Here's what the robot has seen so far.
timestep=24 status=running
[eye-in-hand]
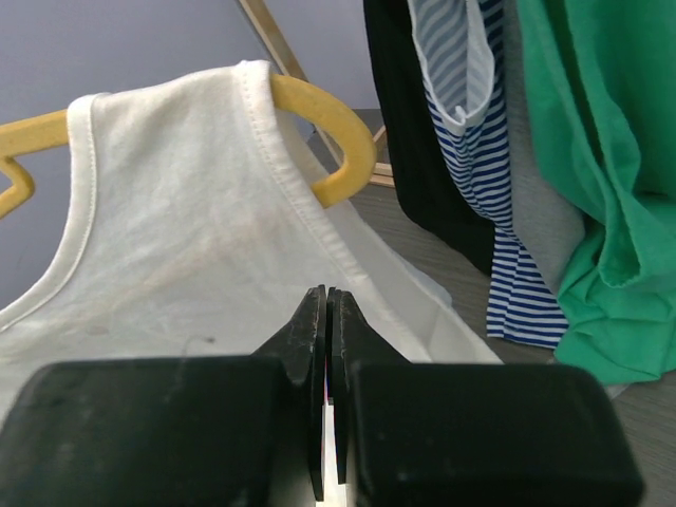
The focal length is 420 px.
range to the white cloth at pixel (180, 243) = 18.7 cm
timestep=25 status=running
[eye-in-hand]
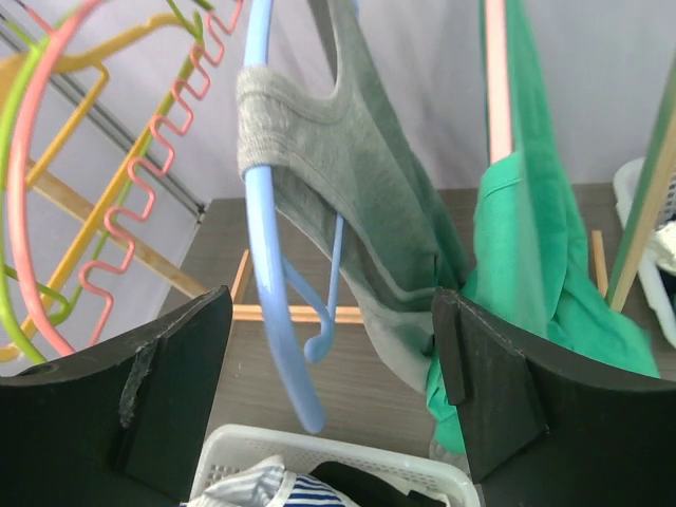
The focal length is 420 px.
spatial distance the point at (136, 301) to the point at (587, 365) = 93.1 cm
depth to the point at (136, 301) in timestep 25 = 87.4 cm
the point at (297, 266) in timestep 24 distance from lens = 19.3 cm
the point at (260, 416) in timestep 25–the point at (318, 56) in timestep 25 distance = 54.2 cm
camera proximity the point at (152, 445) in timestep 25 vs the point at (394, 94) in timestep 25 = The point at (152, 445) in timestep 25
